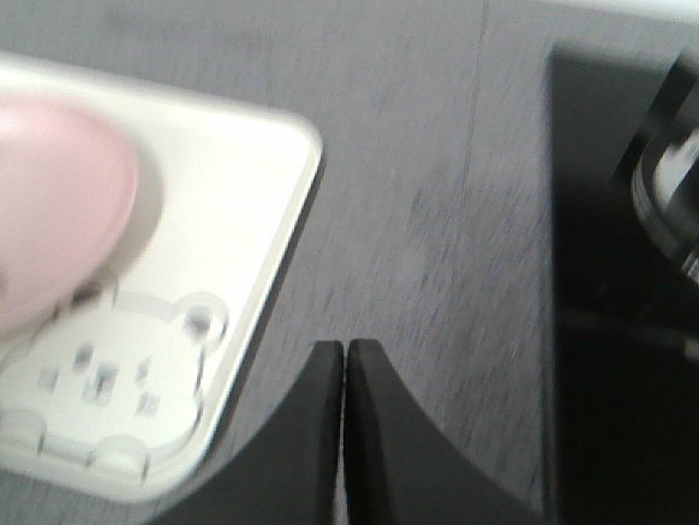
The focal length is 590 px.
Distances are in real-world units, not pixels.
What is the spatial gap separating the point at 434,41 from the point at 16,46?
1.224 feet

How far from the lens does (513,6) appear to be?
23.56 inches

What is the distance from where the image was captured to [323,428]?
0.274 feet

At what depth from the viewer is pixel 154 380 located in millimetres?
315

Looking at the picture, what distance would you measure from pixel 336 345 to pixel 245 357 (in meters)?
0.226

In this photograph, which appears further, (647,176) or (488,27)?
(488,27)

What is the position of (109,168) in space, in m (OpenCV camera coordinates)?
(-0.165, -0.065, 0.405)

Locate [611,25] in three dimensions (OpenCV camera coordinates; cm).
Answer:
(26.0, -23.5, 58.2)

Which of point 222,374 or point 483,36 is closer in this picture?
point 222,374

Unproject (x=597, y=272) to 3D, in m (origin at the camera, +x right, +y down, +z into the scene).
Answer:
(0.154, 0.006, 0.370)

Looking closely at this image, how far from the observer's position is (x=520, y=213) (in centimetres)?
41.1

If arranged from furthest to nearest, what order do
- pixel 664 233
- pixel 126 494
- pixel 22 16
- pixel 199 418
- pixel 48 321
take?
1. pixel 22 16
2. pixel 664 233
3. pixel 48 321
4. pixel 199 418
5. pixel 126 494

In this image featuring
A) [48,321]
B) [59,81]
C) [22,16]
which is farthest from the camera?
[22,16]

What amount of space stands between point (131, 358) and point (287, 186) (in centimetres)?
15.9

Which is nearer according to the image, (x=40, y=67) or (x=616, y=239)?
(x=616, y=239)

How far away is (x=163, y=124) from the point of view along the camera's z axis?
453 mm

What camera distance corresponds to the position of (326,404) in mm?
90

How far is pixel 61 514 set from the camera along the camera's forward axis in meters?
0.274

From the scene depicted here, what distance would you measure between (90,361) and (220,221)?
119mm

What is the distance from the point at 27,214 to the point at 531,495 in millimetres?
340

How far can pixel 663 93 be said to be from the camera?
448 mm

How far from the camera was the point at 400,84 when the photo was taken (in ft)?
1.647

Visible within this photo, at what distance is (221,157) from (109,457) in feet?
0.733
